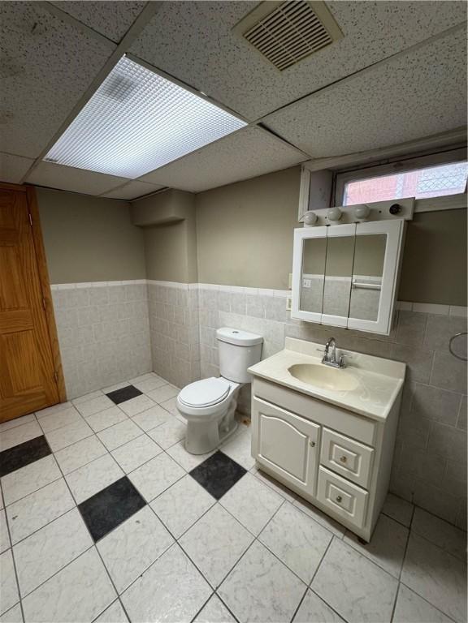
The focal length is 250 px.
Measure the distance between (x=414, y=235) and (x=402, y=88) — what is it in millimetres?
681

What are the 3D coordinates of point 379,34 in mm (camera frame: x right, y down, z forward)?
(389, -744, 677)

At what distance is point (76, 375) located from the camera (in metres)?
2.58

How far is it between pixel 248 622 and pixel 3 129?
237 cm

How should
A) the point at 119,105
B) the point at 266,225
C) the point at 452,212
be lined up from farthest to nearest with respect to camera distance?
the point at 266,225 → the point at 452,212 → the point at 119,105

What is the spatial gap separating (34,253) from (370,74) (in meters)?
2.60

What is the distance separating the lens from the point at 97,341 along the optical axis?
2.68 m

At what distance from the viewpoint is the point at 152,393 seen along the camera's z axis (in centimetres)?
271

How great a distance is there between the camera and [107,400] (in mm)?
2568

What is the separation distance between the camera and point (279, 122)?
1.13 meters

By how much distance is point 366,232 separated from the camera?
4.47 feet

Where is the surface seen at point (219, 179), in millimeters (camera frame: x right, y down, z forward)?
(-109, -1009, 1931)

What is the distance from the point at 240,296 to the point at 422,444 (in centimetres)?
154

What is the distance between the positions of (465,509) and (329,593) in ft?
2.89

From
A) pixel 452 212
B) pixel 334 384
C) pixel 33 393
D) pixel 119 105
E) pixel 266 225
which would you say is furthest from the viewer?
pixel 33 393

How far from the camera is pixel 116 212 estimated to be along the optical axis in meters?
2.64

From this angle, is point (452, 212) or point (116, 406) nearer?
point (452, 212)

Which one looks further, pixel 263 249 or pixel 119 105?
pixel 263 249

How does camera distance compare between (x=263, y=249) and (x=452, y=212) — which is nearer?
(x=452, y=212)

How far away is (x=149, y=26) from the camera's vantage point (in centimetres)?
66

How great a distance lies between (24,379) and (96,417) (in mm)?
727

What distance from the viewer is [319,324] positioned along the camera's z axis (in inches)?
66.3

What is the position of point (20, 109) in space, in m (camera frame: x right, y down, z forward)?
(-0.86, -0.82, 1.02)
